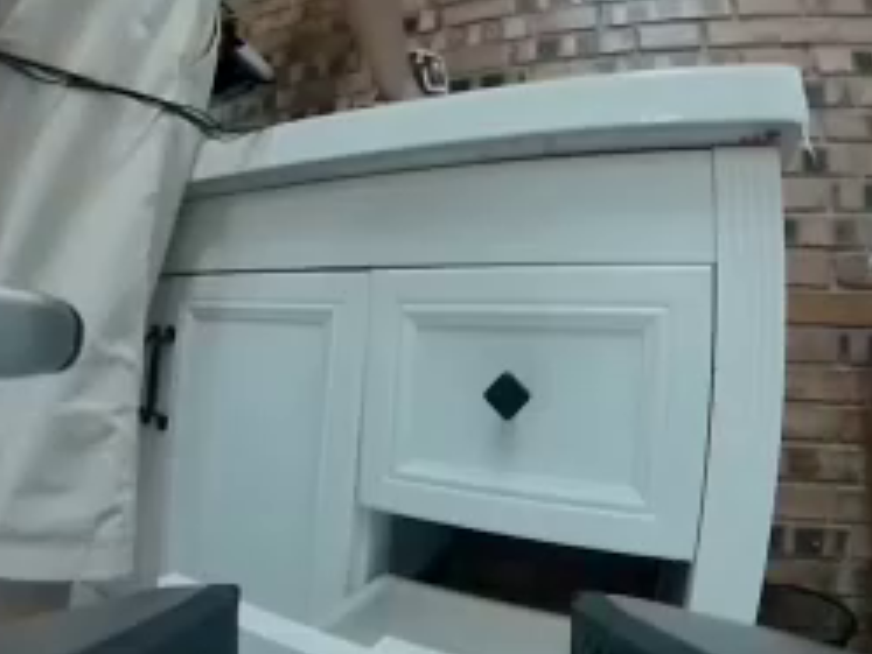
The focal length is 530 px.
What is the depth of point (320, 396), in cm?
50.5
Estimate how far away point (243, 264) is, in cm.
56.6
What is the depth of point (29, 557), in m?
0.39
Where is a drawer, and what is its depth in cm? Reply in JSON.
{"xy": [541, 400], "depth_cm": 40.7}
